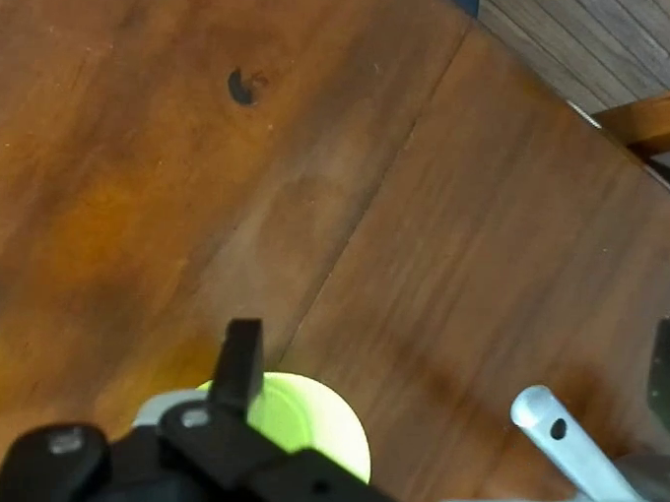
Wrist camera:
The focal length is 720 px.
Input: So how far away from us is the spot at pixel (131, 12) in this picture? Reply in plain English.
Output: Roughly 14.5 in from the viewpoint.
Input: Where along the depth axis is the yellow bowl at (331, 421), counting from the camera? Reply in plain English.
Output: That's 15.5 in.
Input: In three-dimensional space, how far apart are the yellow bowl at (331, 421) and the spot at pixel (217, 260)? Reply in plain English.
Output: It's about 4.3 in.
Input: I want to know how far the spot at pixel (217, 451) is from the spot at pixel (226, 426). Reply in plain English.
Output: I get 0.3 in.
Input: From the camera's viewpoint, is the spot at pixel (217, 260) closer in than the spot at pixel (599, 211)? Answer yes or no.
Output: yes
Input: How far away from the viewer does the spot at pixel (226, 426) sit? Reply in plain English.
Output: That's 4.4 in.
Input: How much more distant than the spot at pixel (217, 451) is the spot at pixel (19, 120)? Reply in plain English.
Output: By about 9.7 in.
